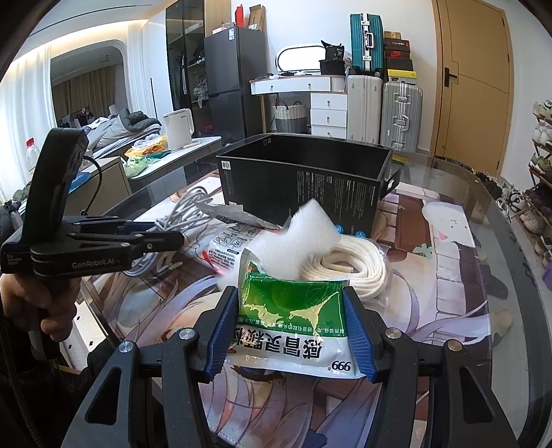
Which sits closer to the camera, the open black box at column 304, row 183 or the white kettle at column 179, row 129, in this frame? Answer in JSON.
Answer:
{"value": "open black box"}
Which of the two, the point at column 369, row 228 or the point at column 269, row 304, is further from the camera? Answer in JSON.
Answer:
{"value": "point at column 369, row 228"}
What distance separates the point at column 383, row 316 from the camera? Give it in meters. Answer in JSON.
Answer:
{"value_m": 0.134}
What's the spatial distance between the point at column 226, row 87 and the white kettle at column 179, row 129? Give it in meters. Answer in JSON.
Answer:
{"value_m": 1.394}
